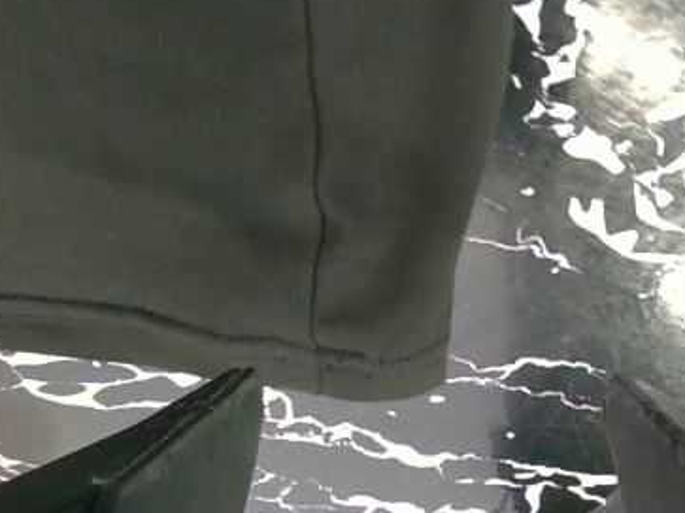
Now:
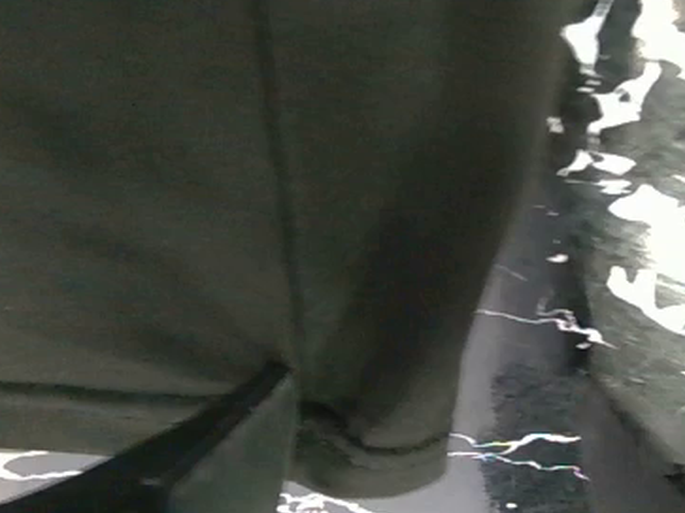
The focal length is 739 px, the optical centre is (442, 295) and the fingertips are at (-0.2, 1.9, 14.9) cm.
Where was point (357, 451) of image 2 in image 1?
[374, 367]
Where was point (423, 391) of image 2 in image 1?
[423, 307]
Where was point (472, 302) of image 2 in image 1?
[461, 229]
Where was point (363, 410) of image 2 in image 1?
[376, 332]
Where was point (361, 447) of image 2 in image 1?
[376, 363]
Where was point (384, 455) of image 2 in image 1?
[400, 366]
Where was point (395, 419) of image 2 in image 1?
[402, 334]
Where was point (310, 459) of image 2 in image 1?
[335, 380]
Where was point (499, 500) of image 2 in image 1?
[499, 429]
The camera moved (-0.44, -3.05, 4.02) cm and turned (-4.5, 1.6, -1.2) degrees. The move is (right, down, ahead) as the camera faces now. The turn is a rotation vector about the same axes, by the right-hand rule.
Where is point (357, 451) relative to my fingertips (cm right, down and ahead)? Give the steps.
Same point in image 1: (374, 367)
Lens distortion: small
Corrected for the turn = (374, 367) rotated by (4.5, -1.6, 1.2) degrees = (353, 307)
Disparity in y = 307 − 451 = -144 px
Pixels from centre = 307 − 295 = 12 px
Depth = (focal length × move down − pixels from centre × move ahead) ÷ disparity = (739 × (-3.05) − 12 × 4.02) ÷ (-144) = (-2253.95 − 48.24) ÷ (-144) = -2302.19 ÷ (-144) = 16.0 cm
Right of the camera = (x − centre x) × depth ÷ focal length = (357 − 442) × 16.0 ÷ 739 = -1.8 cm
Down from the camera = (y − centre y) × depth ÷ focal length = (451 − 295) × 16.0 ÷ 739 = 3.4 cm
From the fingertips = (right, down, depth) − fingertips = (-1.8, 3.4, 16.0) − (-0.2, 1.9, 14.9) = (-1.6, 1.5, 1.1) cm
Would the fingertips close on that exact spot? maybe
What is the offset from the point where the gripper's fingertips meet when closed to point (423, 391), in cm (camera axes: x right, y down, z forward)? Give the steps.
Same point in image 1: (423, 307)
Lens distortion: small
Corrected for the turn = (423, 307) rotated by (4.5, -1.6, 1.2) degrees = (403, 248)
Disparity in y = 248 − 391 = -143 px
Pixels from centre = 248 − 295 = -47 px
Depth = (focal length × move down − pixels from centre × move ahead) ÷ disparity = (739 × (-3.05) − (-47) × 4.02) ÷ (-143) = (-2253.95 − (-188.94)) ÷ (-143) = -2065.01 ÷ (-143) = 14.4 cm
Right of the camera = (x − centre x) × depth ÷ focal length = (423 − 442) × 14.4 ÷ 739 = -0.4 cm
Down from the camera = (y − centre y) × depth ÷ focal length = (391 − 295) × 14.4 ÷ 739 = 1.9 cm
From the fingertips = (right, down, depth) − fingertips = (-0.4, 1.9, 14.4) − (-0.2, 1.9, 14.9) = (-0.2, 0.0, -0.5) cm
Would the fingertips close on that exact spot? yes
